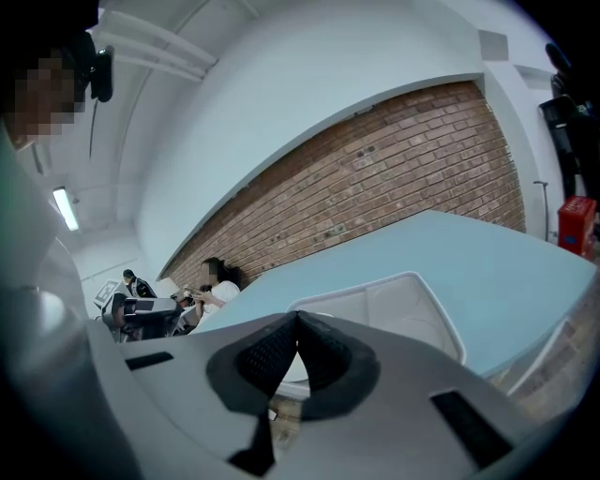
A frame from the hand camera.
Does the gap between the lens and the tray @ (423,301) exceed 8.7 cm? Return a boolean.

true

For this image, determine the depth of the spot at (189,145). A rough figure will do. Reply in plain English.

98 cm, roughly.

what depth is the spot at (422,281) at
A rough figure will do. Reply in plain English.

I'd say 21 cm.

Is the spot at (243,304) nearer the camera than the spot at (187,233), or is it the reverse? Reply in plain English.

The nearer one is the spot at (243,304).

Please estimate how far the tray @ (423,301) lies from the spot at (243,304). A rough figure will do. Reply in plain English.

70 cm

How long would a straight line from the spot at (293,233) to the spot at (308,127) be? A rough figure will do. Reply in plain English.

Looks like 68 cm.

